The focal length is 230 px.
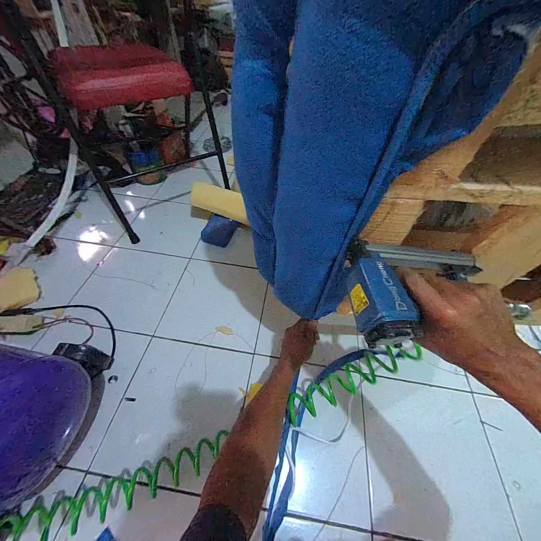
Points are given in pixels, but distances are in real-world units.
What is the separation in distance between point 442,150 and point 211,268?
2.303 ft

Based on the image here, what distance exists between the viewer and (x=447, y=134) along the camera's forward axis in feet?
0.661

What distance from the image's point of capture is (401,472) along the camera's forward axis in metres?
0.506

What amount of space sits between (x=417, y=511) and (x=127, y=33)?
2.265m

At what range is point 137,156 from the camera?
1.012 metres

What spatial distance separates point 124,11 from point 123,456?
1972 millimetres

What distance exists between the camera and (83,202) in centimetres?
95.4

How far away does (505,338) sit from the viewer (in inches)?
8.86

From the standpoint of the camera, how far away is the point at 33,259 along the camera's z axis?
758mm

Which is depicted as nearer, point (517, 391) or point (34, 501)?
point (517, 391)

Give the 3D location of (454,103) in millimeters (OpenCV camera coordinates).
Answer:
(148, -134, 185)

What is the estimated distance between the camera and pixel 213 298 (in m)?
0.742

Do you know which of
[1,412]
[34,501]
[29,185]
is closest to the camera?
[1,412]

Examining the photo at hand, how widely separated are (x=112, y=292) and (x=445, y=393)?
3.315 feet

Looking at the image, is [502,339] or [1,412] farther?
[1,412]

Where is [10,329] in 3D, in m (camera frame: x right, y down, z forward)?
(-0.672, 0.154, 0.595)

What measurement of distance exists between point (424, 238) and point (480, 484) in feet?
1.813

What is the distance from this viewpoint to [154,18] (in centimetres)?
128.9

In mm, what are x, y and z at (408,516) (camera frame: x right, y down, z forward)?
(278, 494, 462)

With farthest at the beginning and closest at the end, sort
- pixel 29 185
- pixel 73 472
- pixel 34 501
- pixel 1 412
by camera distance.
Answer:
pixel 29 185, pixel 73 472, pixel 34 501, pixel 1 412

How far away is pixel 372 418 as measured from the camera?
0.563 m

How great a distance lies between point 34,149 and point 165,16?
1.056 m

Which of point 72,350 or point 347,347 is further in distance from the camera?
point 347,347
